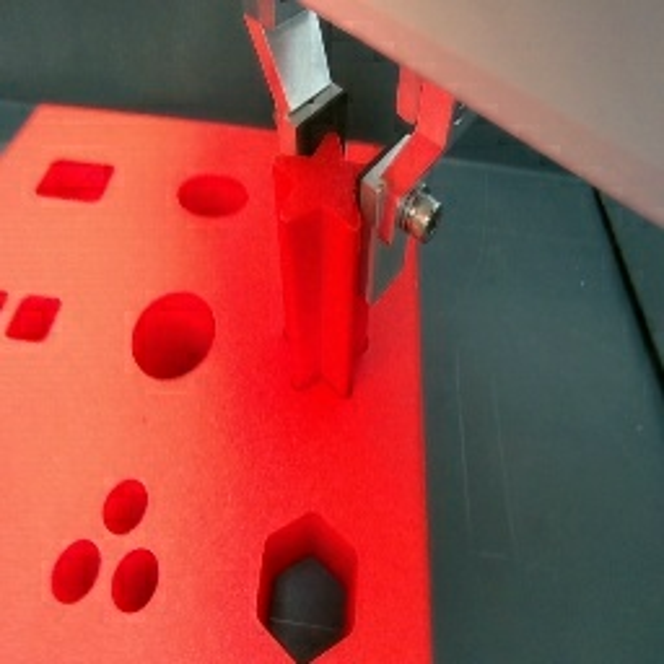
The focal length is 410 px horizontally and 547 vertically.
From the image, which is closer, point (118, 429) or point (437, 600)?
point (118, 429)

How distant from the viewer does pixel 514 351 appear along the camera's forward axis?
24.7 cm

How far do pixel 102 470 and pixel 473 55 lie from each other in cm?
15.3

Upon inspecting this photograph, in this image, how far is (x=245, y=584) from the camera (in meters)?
0.14

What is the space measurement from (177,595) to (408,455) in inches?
3.57

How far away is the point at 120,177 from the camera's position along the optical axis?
0.718 ft

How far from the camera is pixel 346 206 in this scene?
0.12 meters

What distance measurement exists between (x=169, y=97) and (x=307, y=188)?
0.25 m

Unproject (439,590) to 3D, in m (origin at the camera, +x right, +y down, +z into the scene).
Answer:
(0.053, 0.089, 0.185)

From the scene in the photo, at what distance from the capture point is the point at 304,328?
147 millimetres

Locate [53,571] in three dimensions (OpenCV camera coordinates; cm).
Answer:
(-9.0, 6.0, 13.3)

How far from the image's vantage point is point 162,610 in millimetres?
130

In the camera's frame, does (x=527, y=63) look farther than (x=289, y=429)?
No

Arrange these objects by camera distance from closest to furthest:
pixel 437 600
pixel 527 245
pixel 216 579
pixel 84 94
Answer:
1. pixel 216 579
2. pixel 437 600
3. pixel 527 245
4. pixel 84 94

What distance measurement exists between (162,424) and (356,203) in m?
0.10

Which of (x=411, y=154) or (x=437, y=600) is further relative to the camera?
(x=437, y=600)

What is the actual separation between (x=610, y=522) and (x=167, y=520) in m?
0.21

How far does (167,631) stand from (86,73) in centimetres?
31.4

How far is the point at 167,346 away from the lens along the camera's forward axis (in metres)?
0.20

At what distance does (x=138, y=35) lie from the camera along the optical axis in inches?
11.36

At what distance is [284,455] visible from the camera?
0.16 meters

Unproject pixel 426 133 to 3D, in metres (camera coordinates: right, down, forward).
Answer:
(0.025, -0.036, 0.097)

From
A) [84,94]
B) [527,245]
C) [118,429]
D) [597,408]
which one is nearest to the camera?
[118,429]
